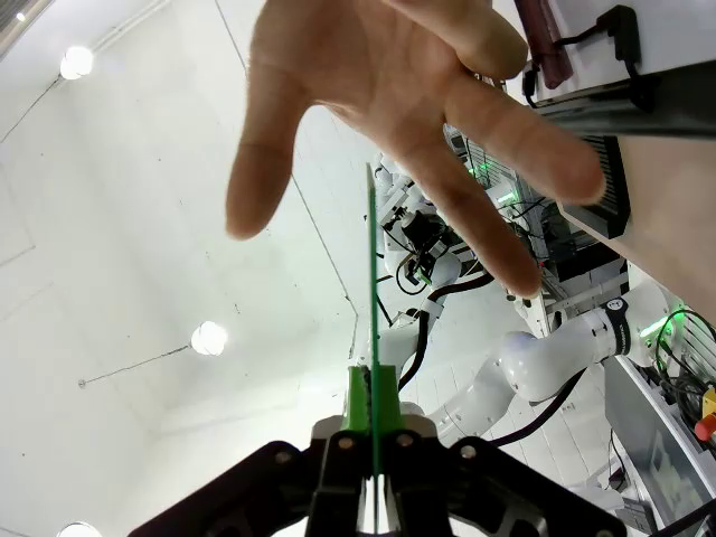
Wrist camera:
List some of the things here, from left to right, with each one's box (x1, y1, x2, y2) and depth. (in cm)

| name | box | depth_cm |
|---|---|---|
| round ceiling lamp | [60, 46, 94, 81] | 251.0 |
| round ceiling lamp | [190, 321, 228, 356] | 363.2 |

